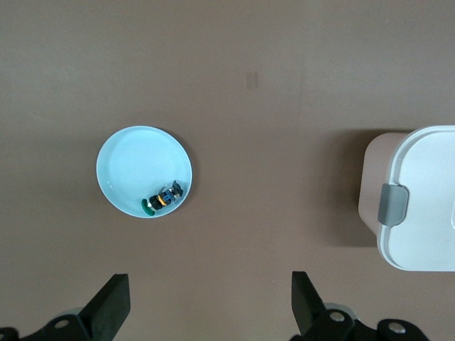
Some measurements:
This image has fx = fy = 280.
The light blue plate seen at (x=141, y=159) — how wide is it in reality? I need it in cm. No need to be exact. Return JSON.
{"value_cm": 19}
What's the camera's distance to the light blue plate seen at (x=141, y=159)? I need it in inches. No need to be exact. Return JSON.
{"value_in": 21}
